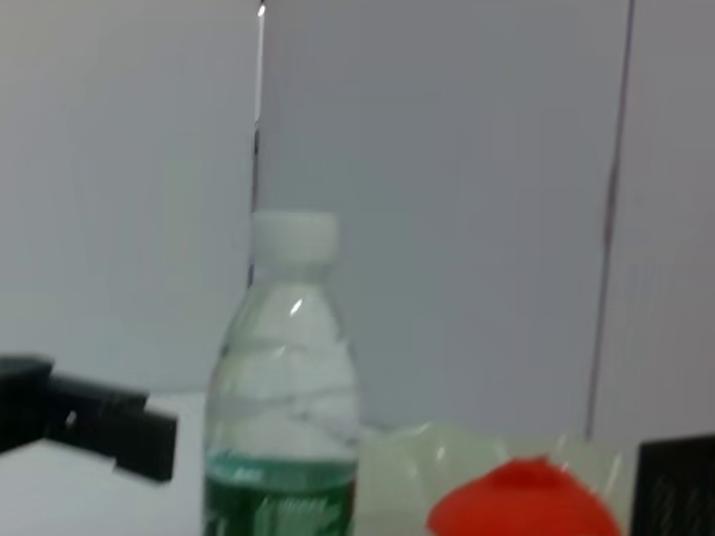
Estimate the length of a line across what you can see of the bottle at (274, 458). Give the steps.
Actual size: about 5.7 cm
Edges: (204, 455), (357, 463)
Size in the image = sqrt((357 - 204)^2 + (463 - 455)^2) = 153 px
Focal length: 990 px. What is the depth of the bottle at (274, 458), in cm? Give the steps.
Distance from the camera = focal length * actual size / size in the image = 990 * 5.7 / 153 = 36.9 cm
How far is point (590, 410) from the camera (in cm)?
65.4
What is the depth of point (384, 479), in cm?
53.5
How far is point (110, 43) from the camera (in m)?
0.878
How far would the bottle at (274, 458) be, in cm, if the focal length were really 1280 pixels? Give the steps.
Distance from the camera = focal length * actual size / size in the image = 1280 * 5.7 / 153 = 47.7 cm
